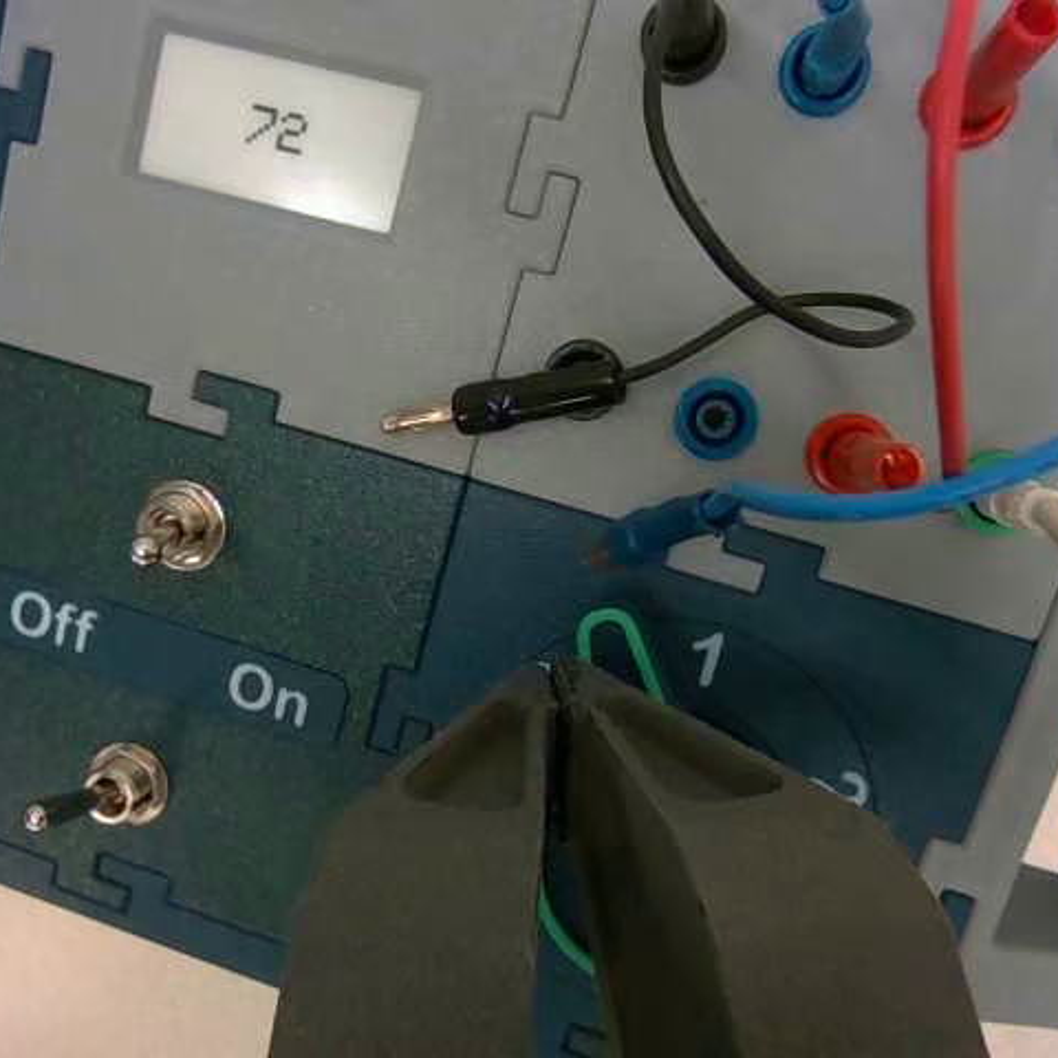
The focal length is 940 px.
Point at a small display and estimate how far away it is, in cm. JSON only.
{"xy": [272, 131], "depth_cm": 16.4}
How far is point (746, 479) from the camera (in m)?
0.158
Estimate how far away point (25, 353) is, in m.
0.176
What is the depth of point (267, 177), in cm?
16.5
